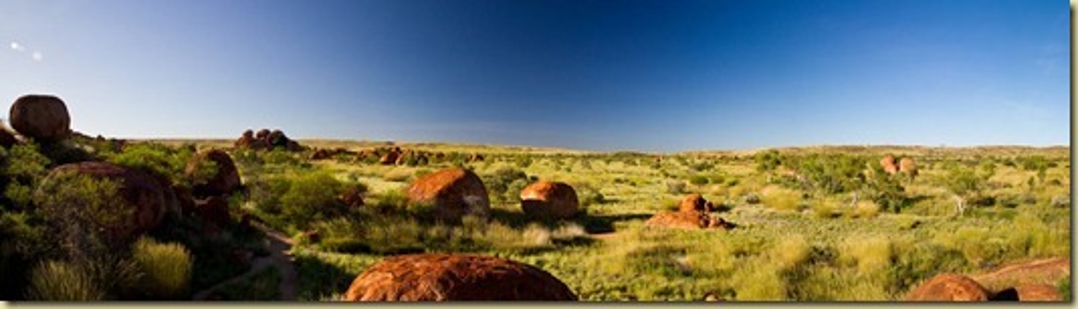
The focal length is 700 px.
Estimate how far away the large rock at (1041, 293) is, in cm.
550.8
